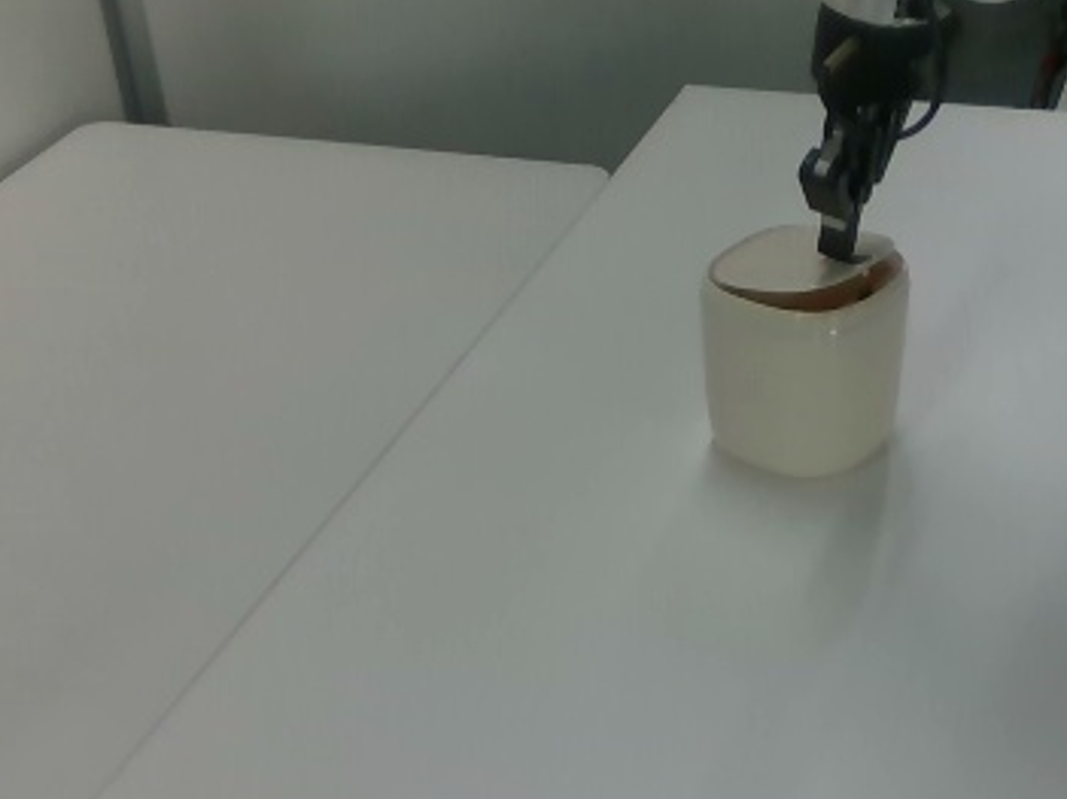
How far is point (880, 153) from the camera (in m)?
1.200
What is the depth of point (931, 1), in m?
1.091
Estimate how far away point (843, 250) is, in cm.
124.2
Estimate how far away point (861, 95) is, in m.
1.135
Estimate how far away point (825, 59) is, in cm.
113.7
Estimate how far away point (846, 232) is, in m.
1.233
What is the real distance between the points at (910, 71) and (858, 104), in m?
0.036
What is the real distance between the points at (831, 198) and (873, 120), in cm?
5.7
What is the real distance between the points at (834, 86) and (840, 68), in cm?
1.3
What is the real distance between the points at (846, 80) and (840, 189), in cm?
6.8
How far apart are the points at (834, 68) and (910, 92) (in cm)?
5.0
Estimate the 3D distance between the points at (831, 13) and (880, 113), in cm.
7.8
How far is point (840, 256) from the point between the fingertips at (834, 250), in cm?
1.1
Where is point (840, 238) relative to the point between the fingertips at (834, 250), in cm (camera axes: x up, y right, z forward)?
0.3, 0.0, -2.6
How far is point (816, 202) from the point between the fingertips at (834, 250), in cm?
6.5
